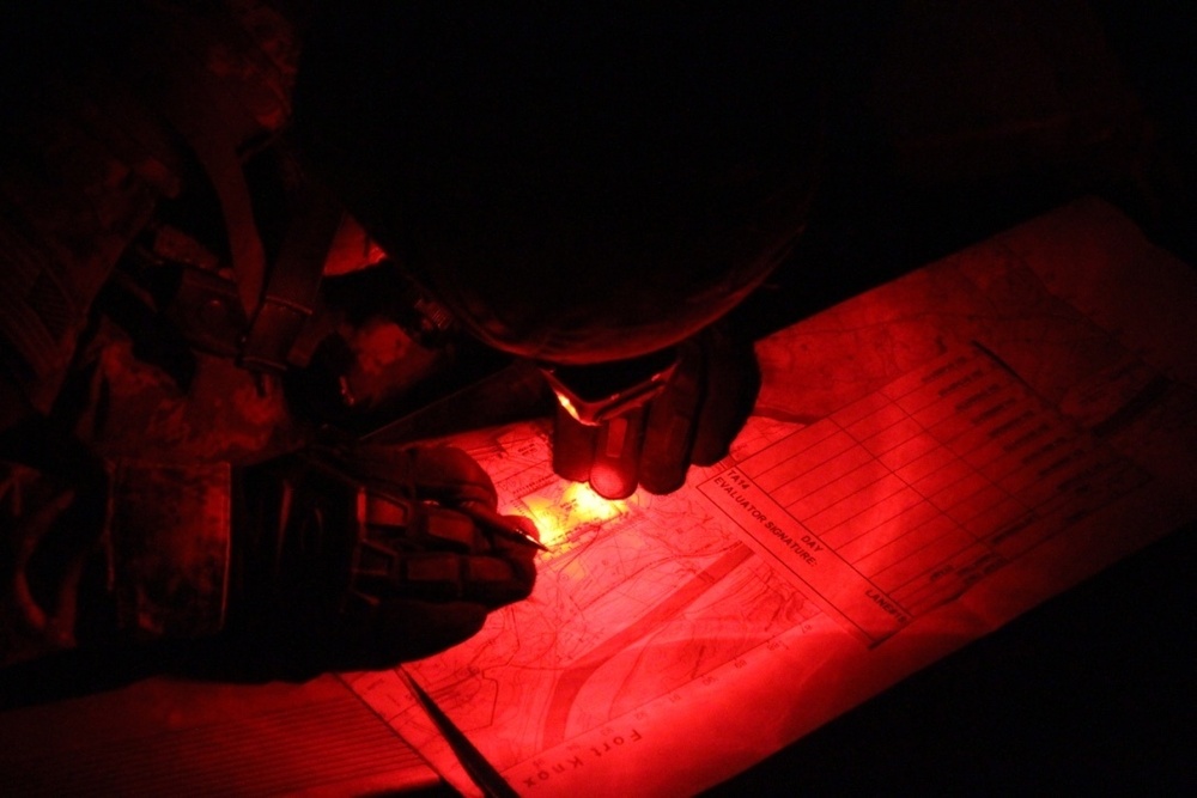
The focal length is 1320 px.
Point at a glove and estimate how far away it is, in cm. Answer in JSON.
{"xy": [371, 558], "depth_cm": 56.5}
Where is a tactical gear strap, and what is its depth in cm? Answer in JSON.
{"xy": [293, 286], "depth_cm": 64.3}
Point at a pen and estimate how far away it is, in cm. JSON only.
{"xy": [498, 523], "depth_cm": 61.6}
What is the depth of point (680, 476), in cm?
66.7
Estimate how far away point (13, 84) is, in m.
0.577
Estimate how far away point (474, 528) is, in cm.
60.5
